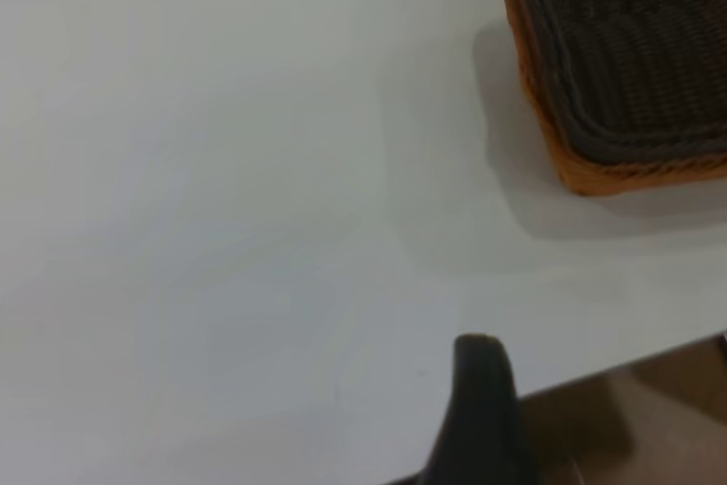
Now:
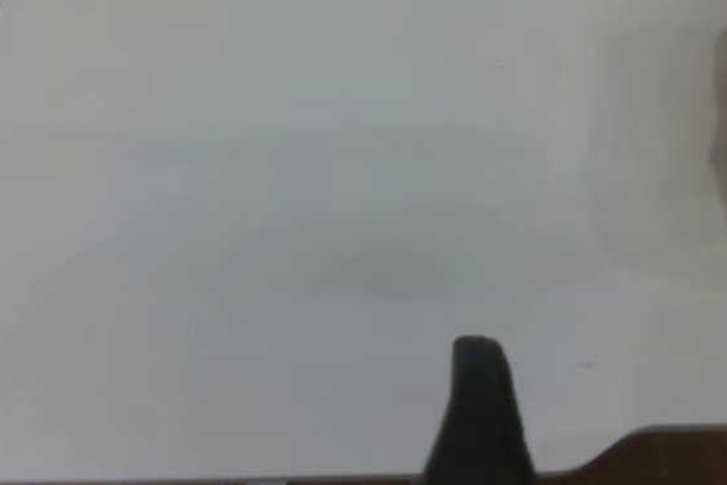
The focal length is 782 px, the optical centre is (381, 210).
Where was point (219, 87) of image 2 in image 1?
[19, 201]
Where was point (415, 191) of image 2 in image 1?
[237, 255]
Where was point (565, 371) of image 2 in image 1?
[405, 384]
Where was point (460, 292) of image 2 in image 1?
[300, 339]
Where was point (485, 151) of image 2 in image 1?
[293, 200]
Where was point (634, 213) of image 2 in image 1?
[433, 224]
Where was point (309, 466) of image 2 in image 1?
out of view
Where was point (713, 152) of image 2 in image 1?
[487, 151]
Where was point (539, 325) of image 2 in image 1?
[375, 349]
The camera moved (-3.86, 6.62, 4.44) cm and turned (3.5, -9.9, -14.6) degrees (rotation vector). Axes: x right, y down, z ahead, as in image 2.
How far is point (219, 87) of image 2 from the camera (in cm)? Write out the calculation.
In image 1: (19, 201)
Lens distortion: small
Corrected for the turn = (19, 201) rotated by (-3.5, 9.9, 14.6) degrees = (179, 179)
Disparity in y = 179 − 87 = 92 px
Pixels from centre = 179 − 210 = -31 px
Depth = (focal length × move down − pixels from centre × move ahead) / disparity = (782 × 6.62 − (-31) × 4.44) / 92 = (5176.84 − (-137.64)) / 92 = 5314.48 / 92 = 57.8 cm
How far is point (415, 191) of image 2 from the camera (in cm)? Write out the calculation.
In image 1: (237, 255)
Lens distortion: small
Corrected for the turn = (237, 255) rotated by (-3.5, 9.9, 14.6) degrees = (359, 281)
Disparity in y = 281 − 191 = 90 px
Pixels from centre = 281 − 210 = 71 px
Depth = (focal length × move down − pixels from centre × move ahead) / disparity = (782 × 6.62 − 71 × 4.44) / 90 = (5176.84 − 315.24) / 90 = 4861.6 / 90 = 54.0 cm
